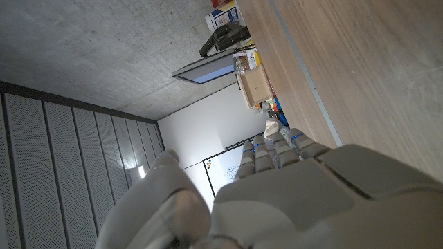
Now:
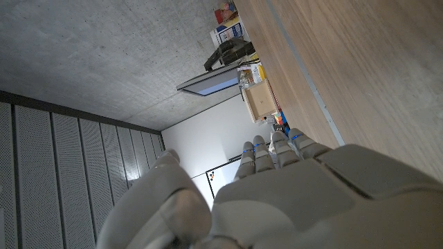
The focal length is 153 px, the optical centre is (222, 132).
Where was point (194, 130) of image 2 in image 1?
[191, 119]
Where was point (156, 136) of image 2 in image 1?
[153, 126]
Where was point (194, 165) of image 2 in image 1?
[190, 154]
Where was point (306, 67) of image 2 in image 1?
[298, 49]
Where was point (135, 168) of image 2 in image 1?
[132, 159]
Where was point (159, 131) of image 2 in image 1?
[155, 120]
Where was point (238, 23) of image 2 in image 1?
[234, 8]
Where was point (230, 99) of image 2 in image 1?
[226, 88]
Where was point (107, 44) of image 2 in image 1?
[98, 29]
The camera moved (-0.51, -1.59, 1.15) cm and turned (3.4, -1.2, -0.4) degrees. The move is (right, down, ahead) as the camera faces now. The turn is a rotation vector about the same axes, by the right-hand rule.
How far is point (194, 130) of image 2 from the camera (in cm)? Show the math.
Match in image 1: (191, 119)
Lens distortion: small
Corrected for the turn = (191, 119) rotated by (-3.4, 1.2, 0.4) degrees = (194, 128)
Parallax in y = 128 - 130 = -2 px, too small to triangulate
Depth by eye ~ 257.3 cm
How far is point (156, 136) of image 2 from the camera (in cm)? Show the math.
Match in image 1: (153, 126)
Lens distortion: small
Corrected for the turn = (153, 126) rotated by (-3.4, 1.2, 0.4) degrees = (157, 135)
Parallax in x = 157 - 156 = 1 px, too small to triangulate
Depth by eye ~ 253.6 cm
